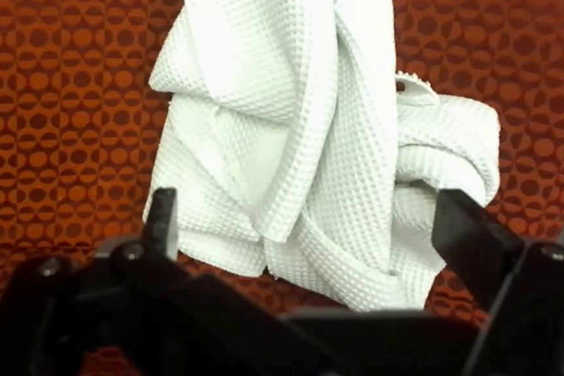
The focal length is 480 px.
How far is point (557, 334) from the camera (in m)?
0.082
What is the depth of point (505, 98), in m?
0.308
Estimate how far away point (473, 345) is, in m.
0.078
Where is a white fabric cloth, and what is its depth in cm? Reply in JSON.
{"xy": [309, 159], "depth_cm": 28.1}
